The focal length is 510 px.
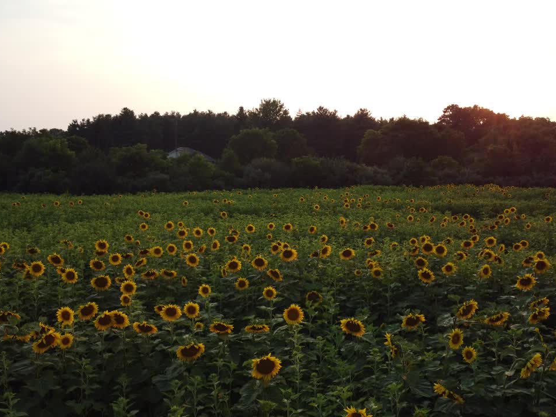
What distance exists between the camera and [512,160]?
30053mm

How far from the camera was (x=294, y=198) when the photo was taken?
1843 centimetres

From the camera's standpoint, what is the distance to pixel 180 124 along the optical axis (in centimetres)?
7468

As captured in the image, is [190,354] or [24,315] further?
[24,315]

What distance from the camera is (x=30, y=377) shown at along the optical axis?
3.59 metres

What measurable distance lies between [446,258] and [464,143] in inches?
1559

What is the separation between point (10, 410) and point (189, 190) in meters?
23.6

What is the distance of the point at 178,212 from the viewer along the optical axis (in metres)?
14.7

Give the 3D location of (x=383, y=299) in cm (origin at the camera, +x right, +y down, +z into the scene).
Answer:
(110, 95, 532)

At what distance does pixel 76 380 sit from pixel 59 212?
1178cm

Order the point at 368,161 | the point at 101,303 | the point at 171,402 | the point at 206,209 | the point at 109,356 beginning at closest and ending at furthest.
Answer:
the point at 171,402, the point at 109,356, the point at 101,303, the point at 206,209, the point at 368,161

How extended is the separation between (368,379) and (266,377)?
2.65ft

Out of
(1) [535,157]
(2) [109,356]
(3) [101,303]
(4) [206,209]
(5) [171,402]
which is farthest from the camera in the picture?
(1) [535,157]

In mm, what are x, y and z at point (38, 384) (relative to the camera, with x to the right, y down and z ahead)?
(-1605, 1181, 3380)

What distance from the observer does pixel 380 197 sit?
17.6m

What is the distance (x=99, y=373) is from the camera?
373cm

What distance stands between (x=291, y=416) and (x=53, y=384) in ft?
5.51

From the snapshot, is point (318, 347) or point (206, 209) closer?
point (318, 347)

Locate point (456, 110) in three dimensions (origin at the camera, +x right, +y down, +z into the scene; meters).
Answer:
(20.39, -11.25, 58.48)

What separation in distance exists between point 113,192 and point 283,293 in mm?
22875

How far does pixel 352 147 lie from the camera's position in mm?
61067

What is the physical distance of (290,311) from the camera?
380cm

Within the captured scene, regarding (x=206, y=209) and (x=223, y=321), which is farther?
(x=206, y=209)
